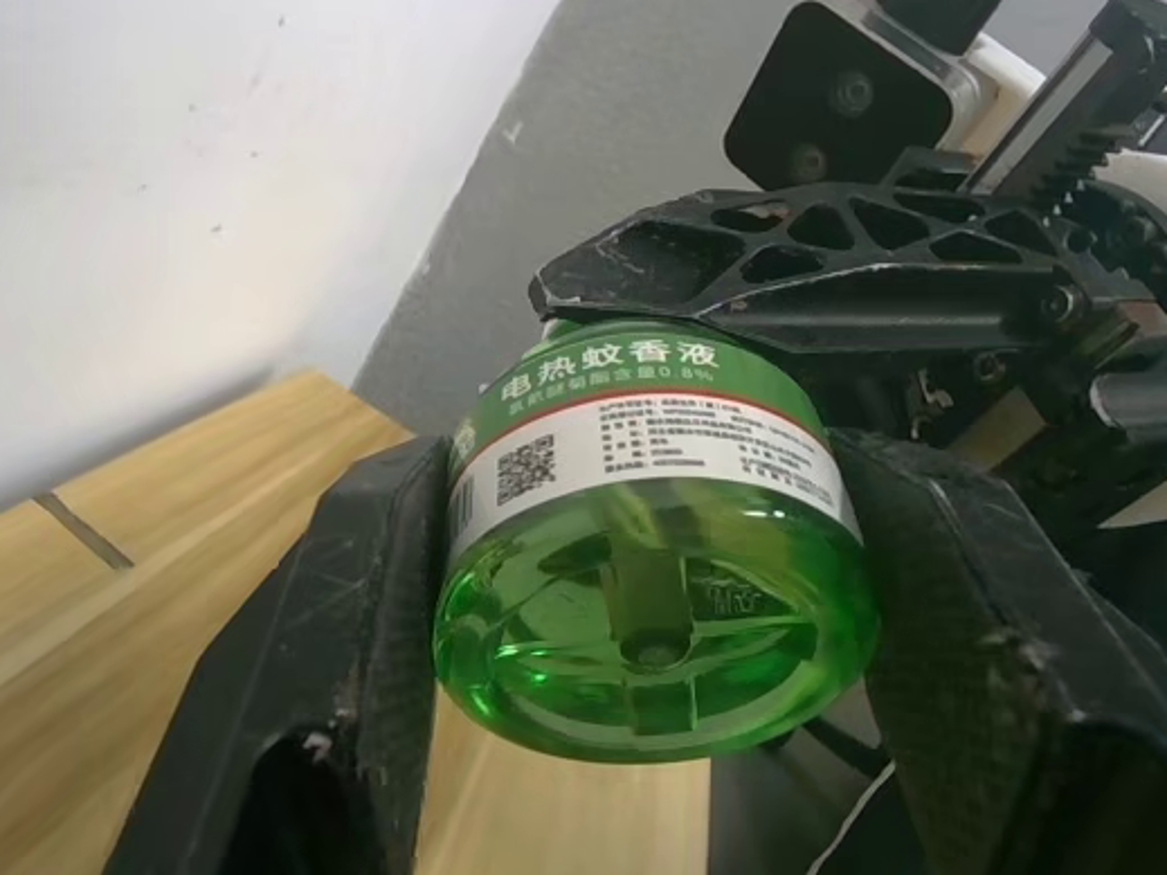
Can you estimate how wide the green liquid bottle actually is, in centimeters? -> about 3.7 cm
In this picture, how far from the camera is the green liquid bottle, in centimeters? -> about 7.8 cm
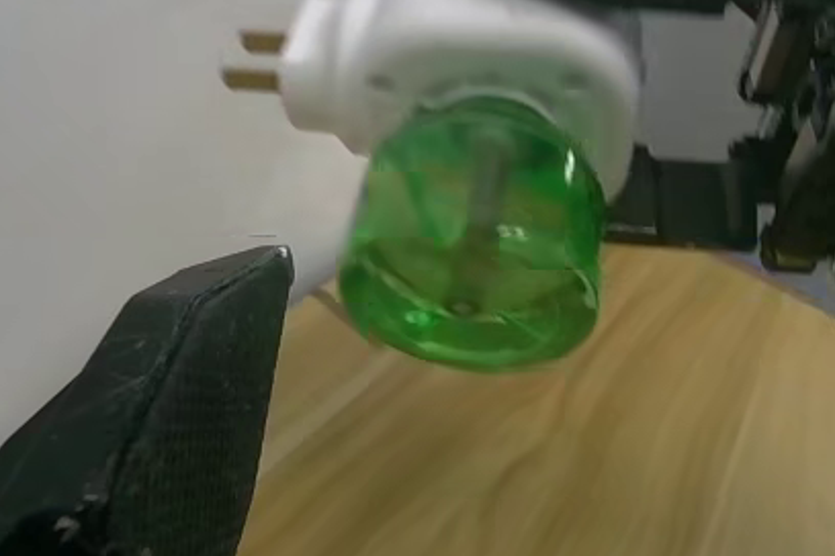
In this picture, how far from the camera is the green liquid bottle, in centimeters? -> about 13.3 cm
